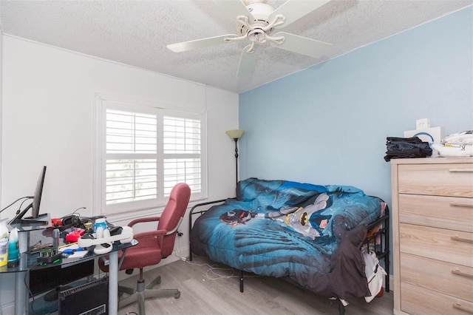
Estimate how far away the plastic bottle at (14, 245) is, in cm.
138.0
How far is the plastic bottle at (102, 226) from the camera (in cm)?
164.9
